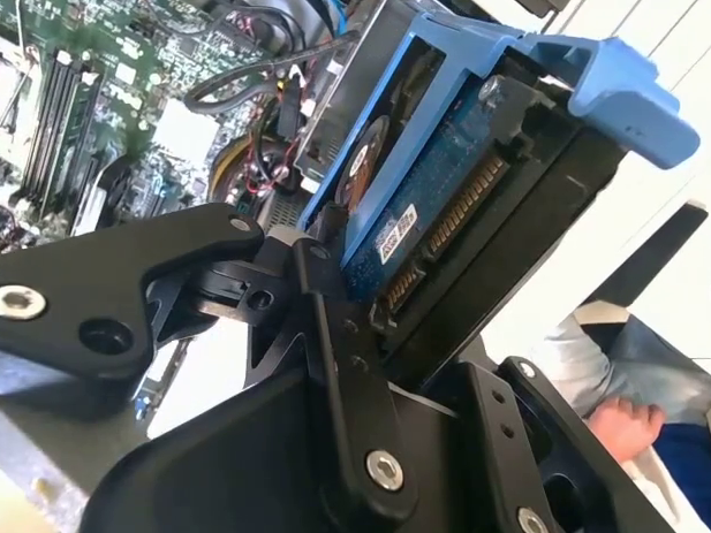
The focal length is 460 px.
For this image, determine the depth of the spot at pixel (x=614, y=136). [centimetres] 8.1 centimetres
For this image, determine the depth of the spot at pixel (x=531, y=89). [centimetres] 8.9 centimetres
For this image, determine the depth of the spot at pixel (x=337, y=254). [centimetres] 12.7 centimetres
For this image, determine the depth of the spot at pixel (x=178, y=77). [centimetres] 37.3 centimetres
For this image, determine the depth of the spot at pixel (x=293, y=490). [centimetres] 6.5 centimetres
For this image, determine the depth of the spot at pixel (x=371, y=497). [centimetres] 6.1 centimetres
